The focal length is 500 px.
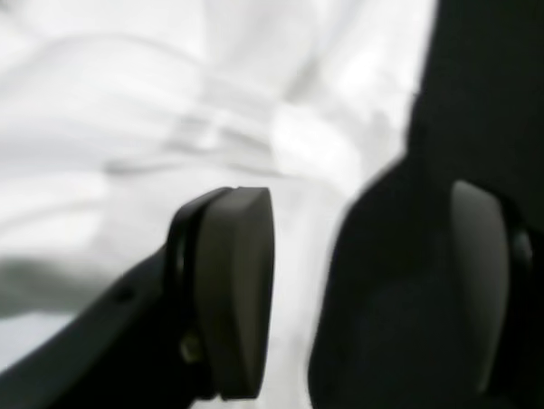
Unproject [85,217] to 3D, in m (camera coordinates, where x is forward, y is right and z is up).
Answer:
(0.181, -0.061, -0.005)

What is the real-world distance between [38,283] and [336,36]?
139 mm

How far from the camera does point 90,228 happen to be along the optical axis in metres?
0.181

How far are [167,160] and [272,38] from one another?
60mm

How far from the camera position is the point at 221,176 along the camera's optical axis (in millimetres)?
192

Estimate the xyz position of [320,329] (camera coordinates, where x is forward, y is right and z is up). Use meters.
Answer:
(0.216, 0.022, -0.055)

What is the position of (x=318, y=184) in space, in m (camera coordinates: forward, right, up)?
(0.204, 0.020, 0.008)

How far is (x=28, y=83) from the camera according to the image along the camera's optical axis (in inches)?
6.77

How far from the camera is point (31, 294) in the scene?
0.583 ft

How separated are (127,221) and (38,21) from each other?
68mm

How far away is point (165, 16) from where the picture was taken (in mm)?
182

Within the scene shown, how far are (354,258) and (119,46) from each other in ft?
0.396

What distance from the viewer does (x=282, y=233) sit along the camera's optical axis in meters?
0.202

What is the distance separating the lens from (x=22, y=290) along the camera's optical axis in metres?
0.177

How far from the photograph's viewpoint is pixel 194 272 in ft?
0.274

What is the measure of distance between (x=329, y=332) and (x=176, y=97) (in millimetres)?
115

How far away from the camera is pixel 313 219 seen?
0.675 feet

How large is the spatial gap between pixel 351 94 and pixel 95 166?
10.0cm
